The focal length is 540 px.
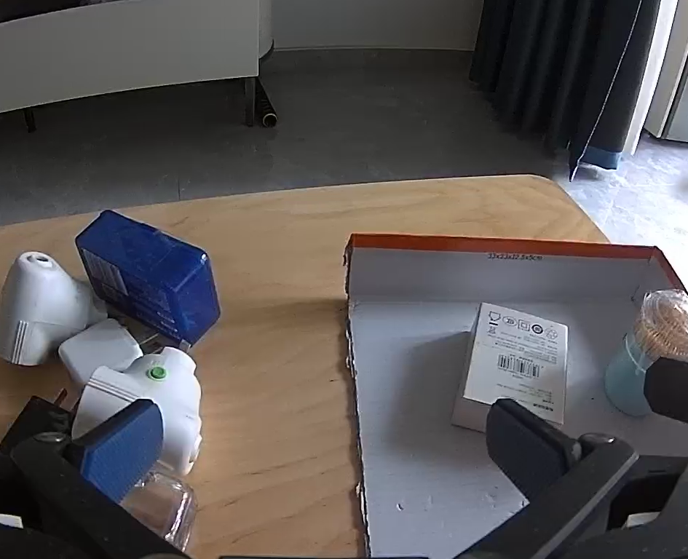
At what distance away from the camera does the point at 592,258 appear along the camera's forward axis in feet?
1.124

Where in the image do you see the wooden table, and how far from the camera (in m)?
(271, 308), 0.341 m

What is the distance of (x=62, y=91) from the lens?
98.5 cm

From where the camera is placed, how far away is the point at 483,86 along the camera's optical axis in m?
1.522

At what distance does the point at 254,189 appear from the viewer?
1105 mm

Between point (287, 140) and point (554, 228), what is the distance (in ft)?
3.046

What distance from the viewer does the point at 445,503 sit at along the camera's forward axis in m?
0.250

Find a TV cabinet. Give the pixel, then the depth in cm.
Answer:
(125,39), 95.6 cm

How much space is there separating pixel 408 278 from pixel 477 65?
4.639 feet

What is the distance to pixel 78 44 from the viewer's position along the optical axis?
927 millimetres

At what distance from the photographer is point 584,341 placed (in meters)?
0.334

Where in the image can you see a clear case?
[161, 505]

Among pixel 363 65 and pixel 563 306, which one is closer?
pixel 563 306

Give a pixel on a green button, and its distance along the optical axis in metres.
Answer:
(158, 373), 0.245 metres

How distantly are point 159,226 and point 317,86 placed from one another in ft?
3.986

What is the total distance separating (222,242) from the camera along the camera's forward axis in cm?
38.6

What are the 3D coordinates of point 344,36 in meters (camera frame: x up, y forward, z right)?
(0.735, 1.531, 0.004)

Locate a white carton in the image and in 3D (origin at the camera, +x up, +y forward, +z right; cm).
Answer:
(518, 359), at (-4.4, 28.7, 9.6)

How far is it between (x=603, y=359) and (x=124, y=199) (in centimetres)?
98.2

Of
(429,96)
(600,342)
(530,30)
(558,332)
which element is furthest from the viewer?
(429,96)

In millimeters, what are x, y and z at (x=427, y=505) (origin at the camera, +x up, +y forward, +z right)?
(-110, 248, 41)

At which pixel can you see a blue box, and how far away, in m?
[151, 272], 0.280 m

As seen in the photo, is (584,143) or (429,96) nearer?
(584,143)
